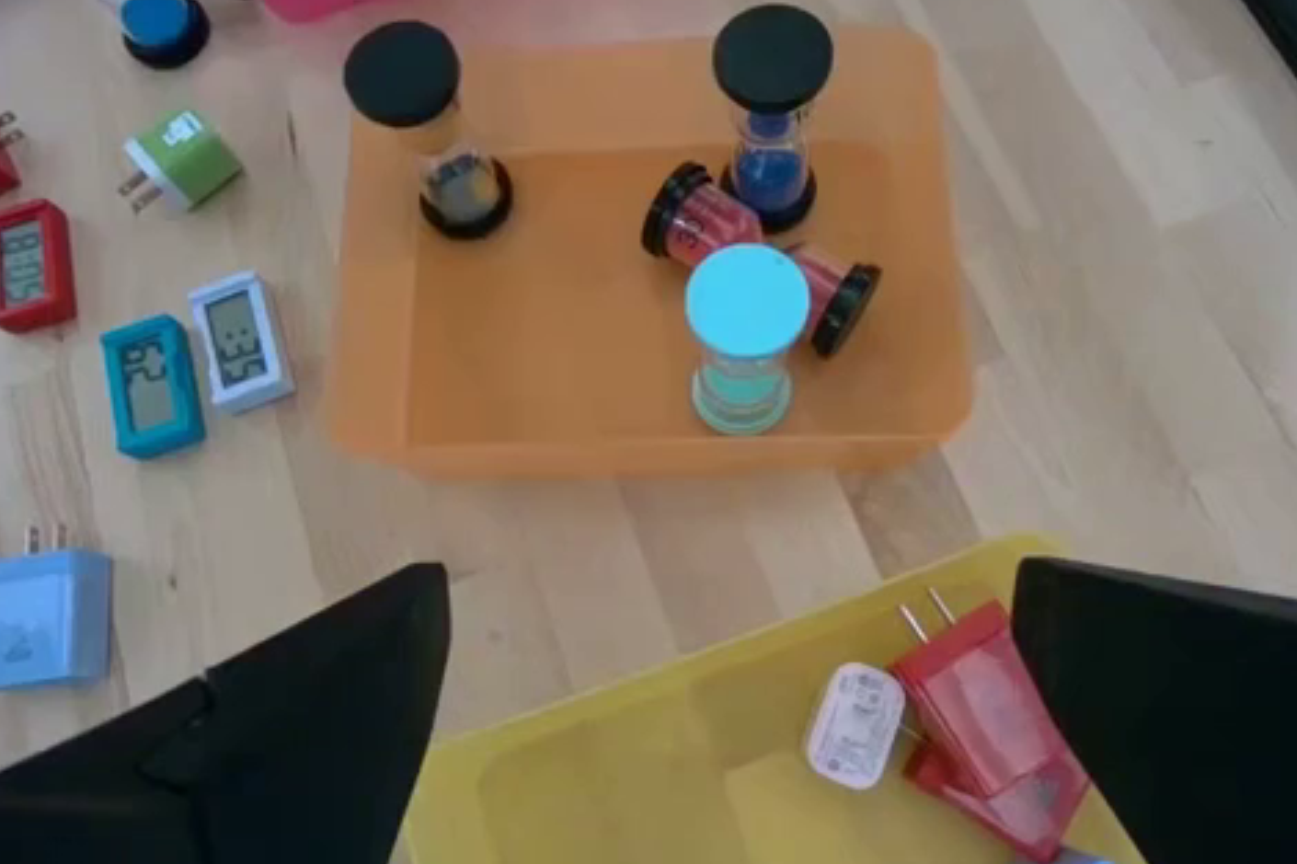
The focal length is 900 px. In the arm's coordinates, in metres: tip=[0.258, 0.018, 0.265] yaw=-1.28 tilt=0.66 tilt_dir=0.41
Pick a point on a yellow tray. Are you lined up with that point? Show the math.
Yellow tray: at (627, 823)
Spot straight below the gripper: (743, 687)
Offset right in the image ≈ -0.047 m
Offset up in the image ≈ -0.054 m
Image right, in the arm's axes = (cos(yaw), sin(yaw)) = (cos(-1.28), sin(-1.28)) = (0.287, -0.958)
Image up, in the arm's axes = (-sin(yaw), cos(yaw)) = (0.958, 0.287)
Move = offset right × image right + offset up × image up = -0.047 × (0.287, -0.958) + (-0.054) × (0.958, 0.287) = (-0.065, 0.030) m
Target = tip + move = (0.258, 0.018) + (-0.065, 0.030) = (0.193, 0.048) m
Distance to move = √((-0.065)² + 0.030²) = 0.072 m
Lined up (within 0.02 m)? 0.072 ≥ 0.02, so no
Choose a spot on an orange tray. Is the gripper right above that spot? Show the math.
Orange tray: at (511, 343)
Spot straight below the gripper: (743, 687)
Offset right in the image ≈ -0.106 m
Offset up in the image ≈ 0.158 m
Image right, in the arm's axes = (cos(yaw), sin(yaw)) = (cos(-1.28), sin(-1.28)) = (0.287, -0.958)
Image up, in the arm's axes = (-sin(yaw), cos(yaw)) = (0.958, 0.287)
Move = offset right × image right + offset up × image up = -0.106 × (0.287, -0.958) + 0.158 × (0.958, 0.287) = (0.121, 0.147) m
Target = tip + move = (0.258, 0.018) + (0.121, 0.147) = (0.379, 0.165) m
Distance to move = √(0.121² + 0.147²) = 0.190 m
Lined up (within 0.02 m)? 0.190 ≥ 0.02, so no
